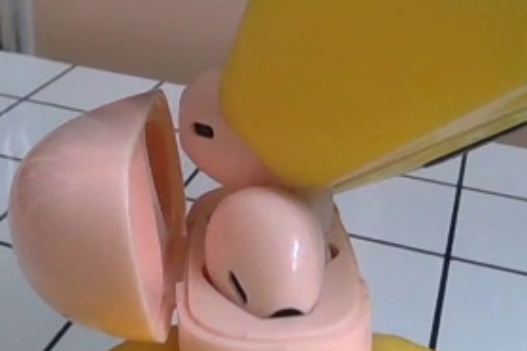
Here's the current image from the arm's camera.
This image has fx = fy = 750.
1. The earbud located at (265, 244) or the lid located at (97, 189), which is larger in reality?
The lid
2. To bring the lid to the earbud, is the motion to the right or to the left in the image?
Right
